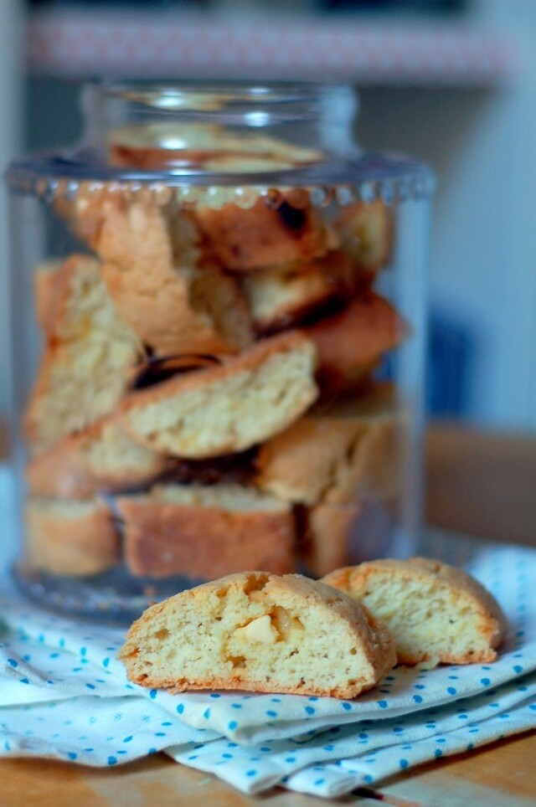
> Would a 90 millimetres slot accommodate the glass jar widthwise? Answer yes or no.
no
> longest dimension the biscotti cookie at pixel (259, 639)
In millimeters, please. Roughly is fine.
75
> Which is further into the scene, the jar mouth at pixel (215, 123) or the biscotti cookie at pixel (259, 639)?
jar mouth
